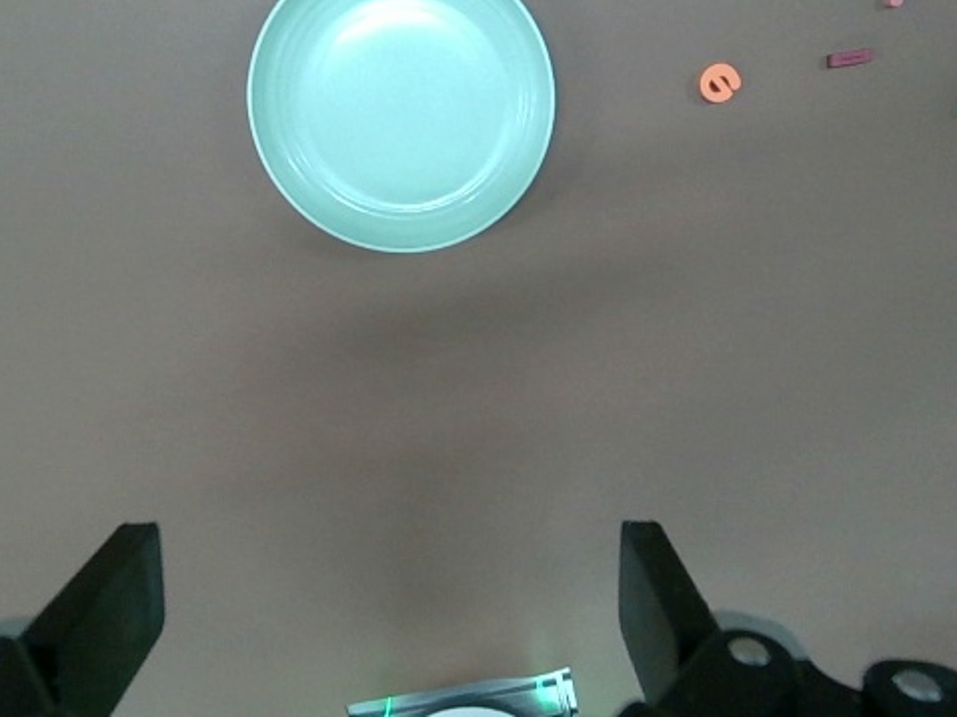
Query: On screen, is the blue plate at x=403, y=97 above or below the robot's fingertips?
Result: Above.
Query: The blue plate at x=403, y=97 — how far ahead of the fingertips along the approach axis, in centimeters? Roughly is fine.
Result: 36 centimeters.
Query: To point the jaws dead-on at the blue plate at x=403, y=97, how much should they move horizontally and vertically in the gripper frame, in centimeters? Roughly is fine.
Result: 2 centimeters left, then 13 centimeters up.
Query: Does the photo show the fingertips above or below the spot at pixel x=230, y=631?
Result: Above.
